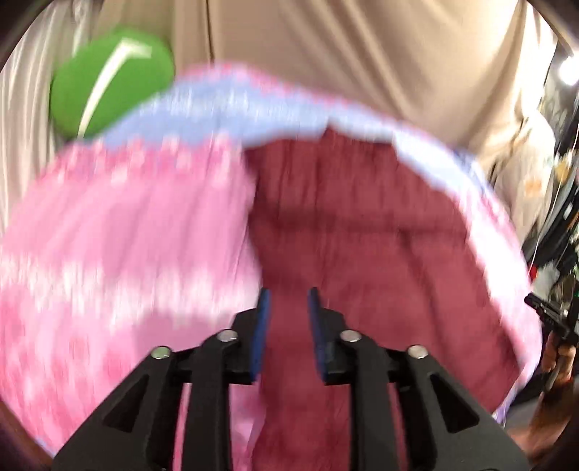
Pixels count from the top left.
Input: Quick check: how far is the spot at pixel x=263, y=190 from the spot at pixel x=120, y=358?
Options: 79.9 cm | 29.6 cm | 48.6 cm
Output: 29.6 cm
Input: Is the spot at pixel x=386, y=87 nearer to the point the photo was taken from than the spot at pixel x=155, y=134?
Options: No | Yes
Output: No
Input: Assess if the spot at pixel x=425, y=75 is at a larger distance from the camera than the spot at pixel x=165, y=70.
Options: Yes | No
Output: Yes
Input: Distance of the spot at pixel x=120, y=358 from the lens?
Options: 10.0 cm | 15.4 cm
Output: 15.4 cm
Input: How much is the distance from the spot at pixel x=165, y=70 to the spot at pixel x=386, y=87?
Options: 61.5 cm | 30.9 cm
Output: 61.5 cm
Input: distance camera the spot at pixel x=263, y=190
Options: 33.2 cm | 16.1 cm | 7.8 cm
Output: 33.2 cm
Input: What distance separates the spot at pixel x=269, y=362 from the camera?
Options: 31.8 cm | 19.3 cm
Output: 19.3 cm
